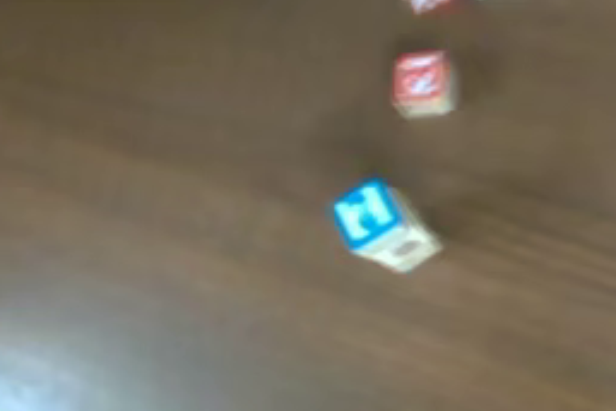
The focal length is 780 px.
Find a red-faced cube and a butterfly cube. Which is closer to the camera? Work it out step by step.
Red-faced cube: at (422, 70), depth ≈ 48.9 cm
Butterfly cube: at (386, 234), depth ≈ 40.4 cm
Depths: 40.4 < 48.9
Closer to the camera: butterfly cube
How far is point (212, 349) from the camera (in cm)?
52.3
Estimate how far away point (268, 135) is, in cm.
55.2
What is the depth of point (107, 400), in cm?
54.0
